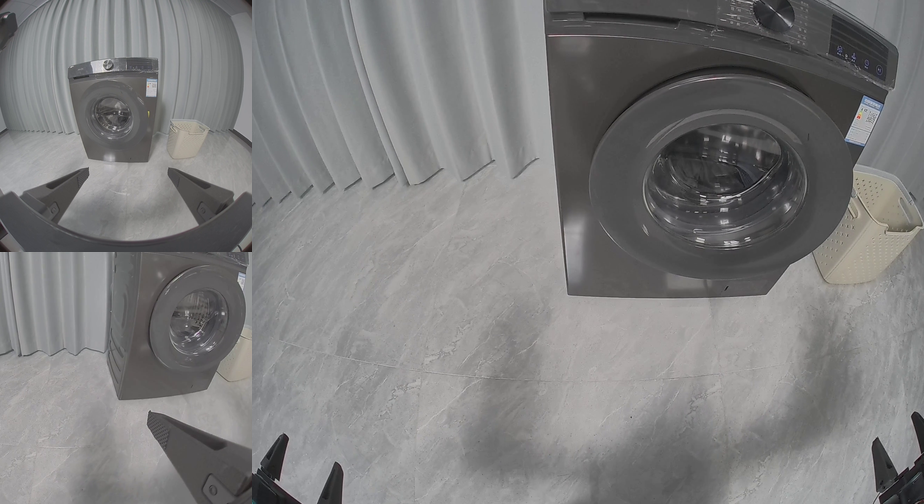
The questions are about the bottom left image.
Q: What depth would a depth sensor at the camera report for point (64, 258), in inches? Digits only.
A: 28.2
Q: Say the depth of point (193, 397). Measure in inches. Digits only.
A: 39.9
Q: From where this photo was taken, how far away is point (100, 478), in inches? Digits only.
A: 22.3
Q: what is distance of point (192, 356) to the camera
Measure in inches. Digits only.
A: 32.0
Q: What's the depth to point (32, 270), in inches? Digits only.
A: 27.4
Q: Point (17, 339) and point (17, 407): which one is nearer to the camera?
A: point (17, 407)
